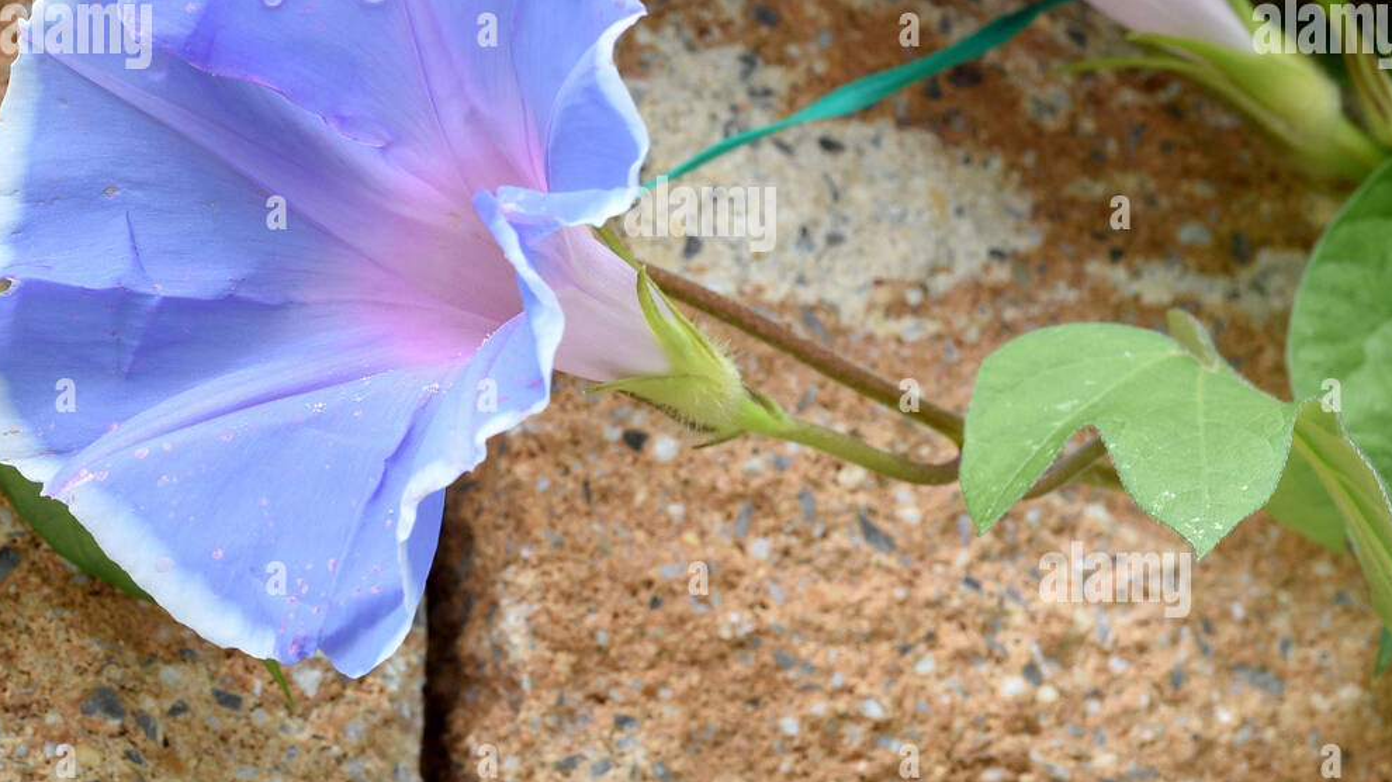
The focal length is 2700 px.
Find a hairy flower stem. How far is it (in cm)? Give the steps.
Position in the image: (807, 355)
Endpoints: (643, 267), (963, 435)
Size in pixels = sqrt((963 - 643)^2 + (435 - 267)^2) = 361 px
Actual size ≈ 3.3 cm
Distance from the camera = focal length * actual size / size in pixels = 2700 * 3.3 / 361 = 24.7 cm
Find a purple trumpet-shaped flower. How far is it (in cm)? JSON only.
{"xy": [318, 207], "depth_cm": 22.5}
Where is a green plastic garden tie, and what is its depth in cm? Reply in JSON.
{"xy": [990, 34], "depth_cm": 28.4}
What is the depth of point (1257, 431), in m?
0.232
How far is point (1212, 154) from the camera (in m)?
0.300
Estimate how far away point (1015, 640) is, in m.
0.268
